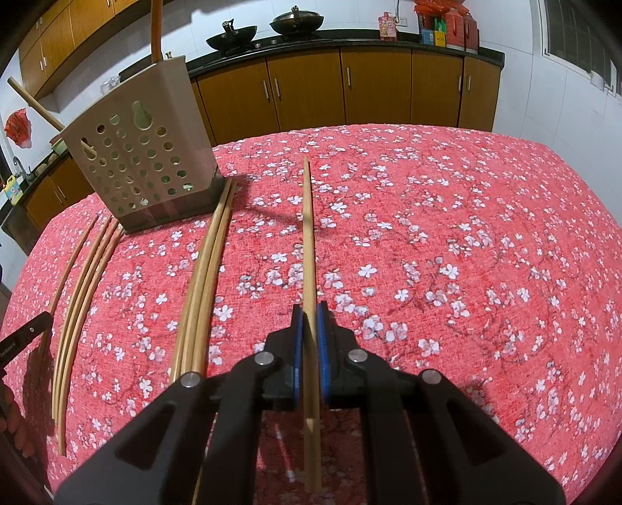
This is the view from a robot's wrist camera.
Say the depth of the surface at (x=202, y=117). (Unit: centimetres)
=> 106.4 cm
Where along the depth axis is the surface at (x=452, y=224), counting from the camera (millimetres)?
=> 161 mm
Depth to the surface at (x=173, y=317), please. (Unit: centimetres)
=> 13.7 cm
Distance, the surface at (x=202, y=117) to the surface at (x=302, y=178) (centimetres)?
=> 122.6 cm
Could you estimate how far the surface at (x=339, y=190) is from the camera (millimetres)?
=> 202 mm
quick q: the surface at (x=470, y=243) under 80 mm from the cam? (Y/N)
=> N
